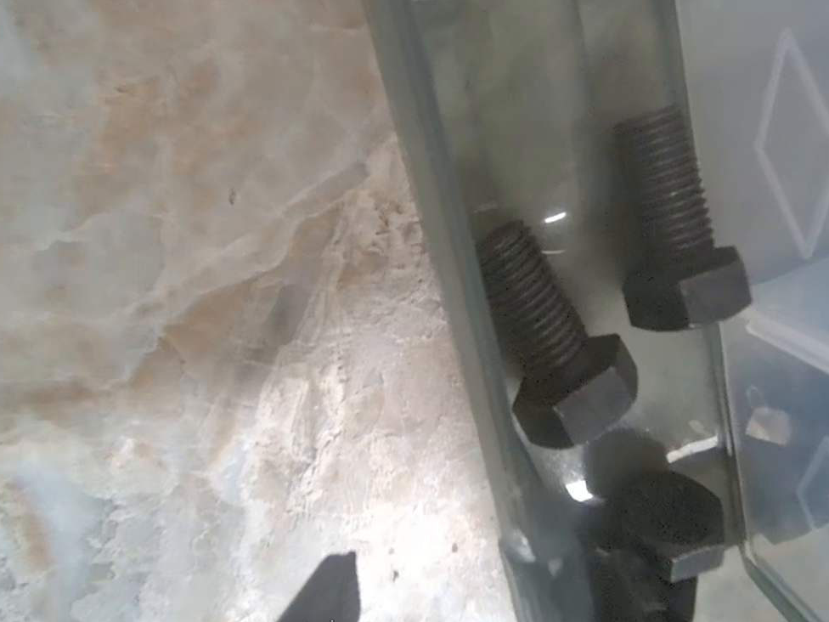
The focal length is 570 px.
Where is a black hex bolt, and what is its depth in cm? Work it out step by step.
Position in the image: (690, 284)
Edge pixels: (649, 113), (694, 326)
Apparent size = sqrt((694 - 649)^2 + (326 - 113)^2) = 218 px
Actual size ≈ 4.0 cm
Depth = focal length * actual size / apparent size = 570 * 4.0 / 218 = 10.5 cm
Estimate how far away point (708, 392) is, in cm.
14.2
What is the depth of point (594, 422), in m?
0.12
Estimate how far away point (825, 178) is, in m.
0.09
